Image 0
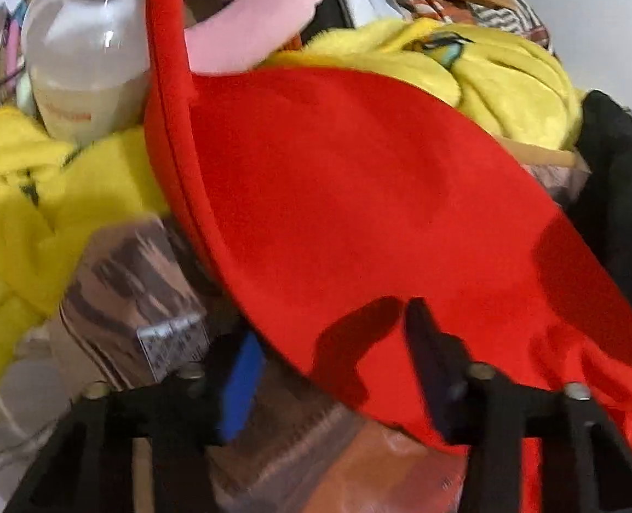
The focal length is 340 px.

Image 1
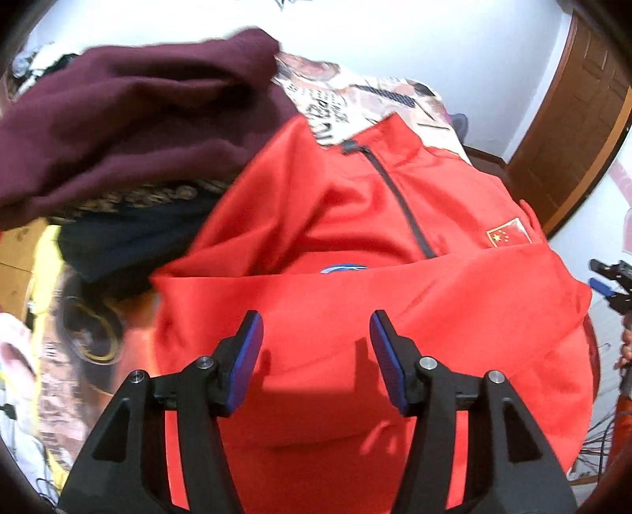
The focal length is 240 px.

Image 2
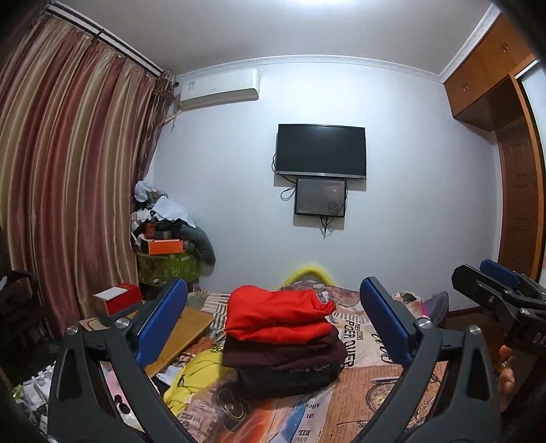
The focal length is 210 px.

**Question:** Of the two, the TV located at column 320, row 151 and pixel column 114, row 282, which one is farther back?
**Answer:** TV located at column 320, row 151

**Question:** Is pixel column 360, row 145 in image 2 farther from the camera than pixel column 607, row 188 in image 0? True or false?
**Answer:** True.

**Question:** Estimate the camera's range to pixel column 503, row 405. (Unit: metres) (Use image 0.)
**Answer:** 0.063

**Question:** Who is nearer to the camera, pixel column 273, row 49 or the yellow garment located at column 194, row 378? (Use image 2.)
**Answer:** yellow garment located at column 194, row 378

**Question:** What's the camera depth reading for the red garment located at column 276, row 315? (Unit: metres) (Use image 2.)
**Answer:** 0.404

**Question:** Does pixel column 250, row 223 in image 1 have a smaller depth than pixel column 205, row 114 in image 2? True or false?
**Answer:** True.

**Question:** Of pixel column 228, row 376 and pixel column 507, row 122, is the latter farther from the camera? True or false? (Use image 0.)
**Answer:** True.

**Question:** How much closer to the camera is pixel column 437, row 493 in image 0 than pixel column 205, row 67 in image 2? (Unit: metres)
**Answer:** 1.519

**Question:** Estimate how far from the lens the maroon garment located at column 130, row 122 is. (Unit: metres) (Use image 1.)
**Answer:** 0.086

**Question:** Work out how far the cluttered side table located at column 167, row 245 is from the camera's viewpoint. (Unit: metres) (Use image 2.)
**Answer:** 1.342

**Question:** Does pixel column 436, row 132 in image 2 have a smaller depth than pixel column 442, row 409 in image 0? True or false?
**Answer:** False.

